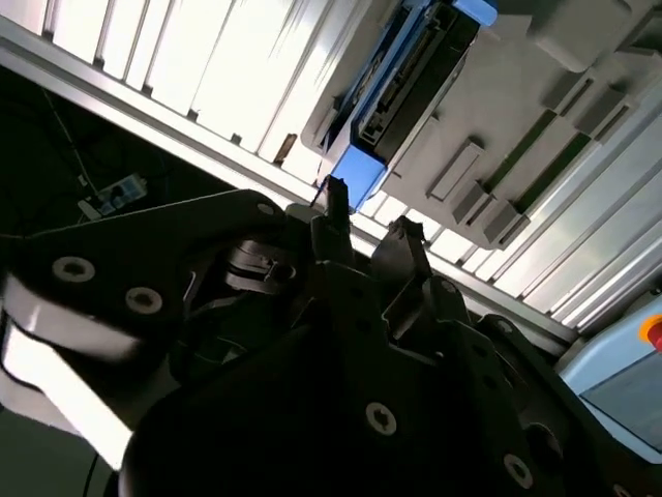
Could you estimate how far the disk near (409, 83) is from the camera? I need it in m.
About 0.172 m.
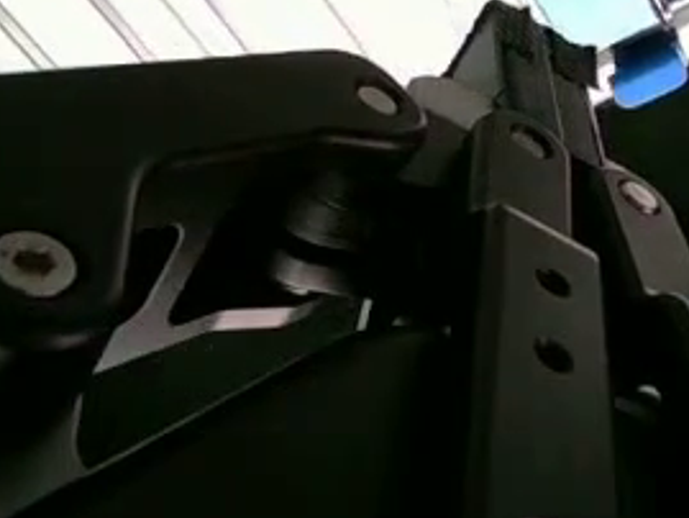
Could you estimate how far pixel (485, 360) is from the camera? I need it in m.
About 0.080 m.
